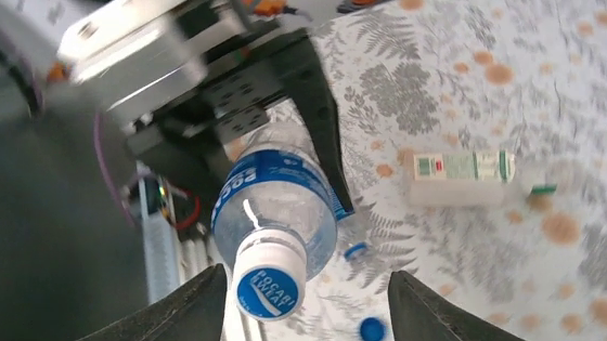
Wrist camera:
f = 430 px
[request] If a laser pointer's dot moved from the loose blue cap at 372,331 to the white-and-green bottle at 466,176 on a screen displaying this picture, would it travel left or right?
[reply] right
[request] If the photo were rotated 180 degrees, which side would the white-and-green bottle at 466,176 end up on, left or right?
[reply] left
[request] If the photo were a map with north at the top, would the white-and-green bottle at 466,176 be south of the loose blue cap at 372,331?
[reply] no
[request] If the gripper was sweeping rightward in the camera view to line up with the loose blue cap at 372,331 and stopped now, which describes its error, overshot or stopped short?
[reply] stopped short
